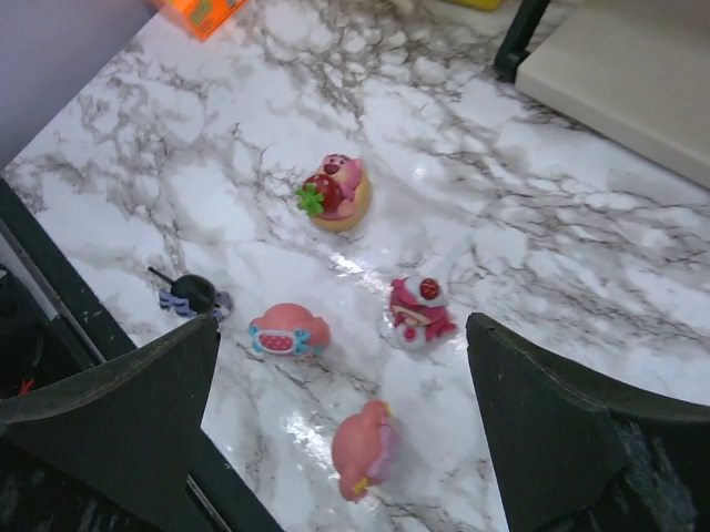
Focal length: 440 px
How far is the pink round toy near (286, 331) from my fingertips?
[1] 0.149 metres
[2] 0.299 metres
1

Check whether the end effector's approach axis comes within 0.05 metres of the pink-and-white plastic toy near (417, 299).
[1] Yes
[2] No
2

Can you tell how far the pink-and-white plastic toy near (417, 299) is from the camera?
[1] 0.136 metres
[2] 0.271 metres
2

